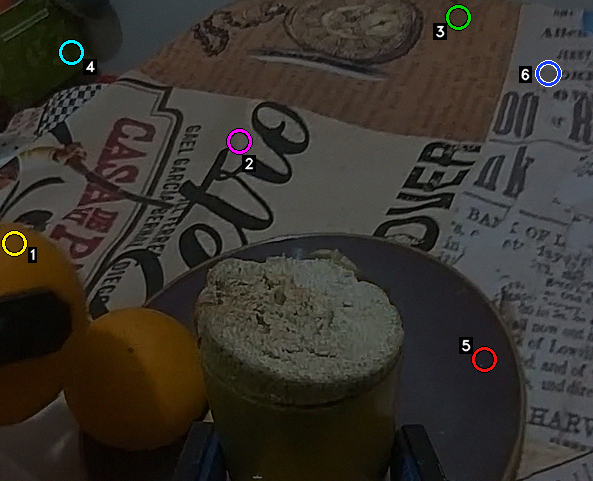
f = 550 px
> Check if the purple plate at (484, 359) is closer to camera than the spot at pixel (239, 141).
Yes.
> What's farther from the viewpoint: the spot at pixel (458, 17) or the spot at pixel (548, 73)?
spot at pixel (458, 17)
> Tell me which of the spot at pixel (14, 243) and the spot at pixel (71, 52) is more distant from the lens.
spot at pixel (71, 52)
